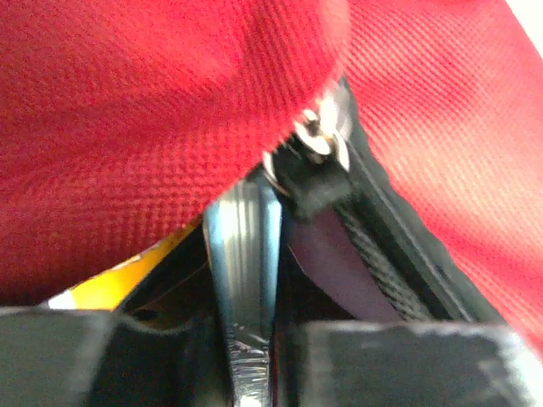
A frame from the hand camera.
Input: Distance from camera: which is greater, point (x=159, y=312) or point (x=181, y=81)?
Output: point (x=181, y=81)
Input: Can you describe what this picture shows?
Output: A close-up of red fabric with a black zipper, open to show a shiny silvery-blue item and something yellow, with dark gripper fingers at the bottom.
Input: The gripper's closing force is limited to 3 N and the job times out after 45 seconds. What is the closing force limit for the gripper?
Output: 3 N
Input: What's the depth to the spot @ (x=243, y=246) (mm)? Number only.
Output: 87
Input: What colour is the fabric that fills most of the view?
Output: Red
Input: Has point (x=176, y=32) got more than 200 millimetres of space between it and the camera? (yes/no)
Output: No
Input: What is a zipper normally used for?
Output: Opening and closing fabric items
